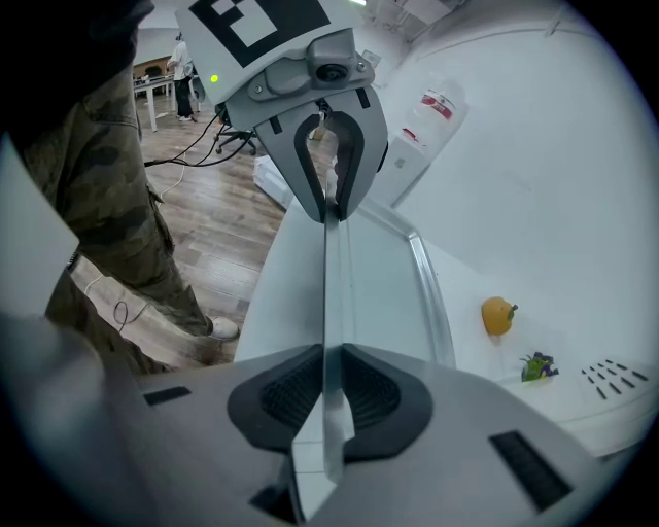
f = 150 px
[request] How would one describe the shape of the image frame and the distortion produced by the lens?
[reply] The image shows strong wide-angle distortion, with dark, rounded corners.
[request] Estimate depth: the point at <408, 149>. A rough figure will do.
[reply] It's about 72 cm away.
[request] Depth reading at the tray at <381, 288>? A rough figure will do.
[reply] About 19 cm.
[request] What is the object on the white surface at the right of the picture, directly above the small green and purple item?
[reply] A yellow-orange, fruit-like object
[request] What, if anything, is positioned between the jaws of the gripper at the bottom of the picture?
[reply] A thin, flat, pale metallic-looking object is between the jaws.
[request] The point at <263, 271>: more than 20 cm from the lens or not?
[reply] No.
